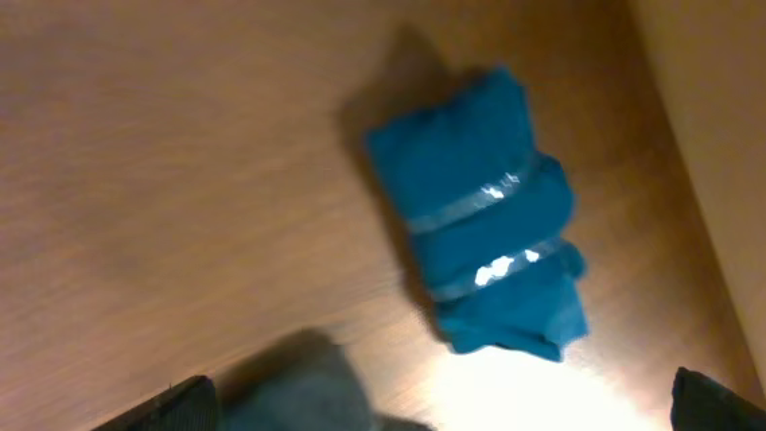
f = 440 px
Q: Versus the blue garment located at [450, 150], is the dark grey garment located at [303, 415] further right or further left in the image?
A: left
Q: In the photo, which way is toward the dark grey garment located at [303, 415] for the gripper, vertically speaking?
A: down
